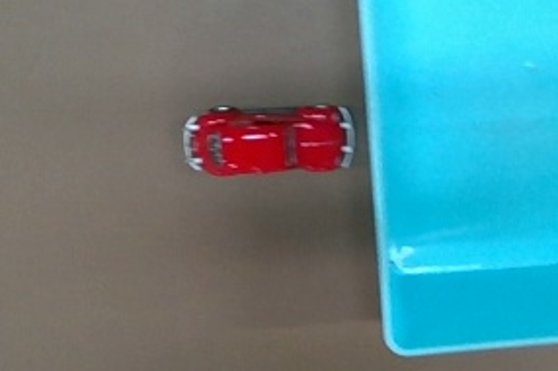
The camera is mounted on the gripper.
- Can the hand, opened 4 inches, get around the toy at <227, 141>? (yes/no)
= yes
- What does the toy at <227, 141> measure lengthwise in inches? Just the number.
= 4.6
- Need depth of the toy at <227, 141> from the camera. Measure in inches. Just the number.
= 20.0
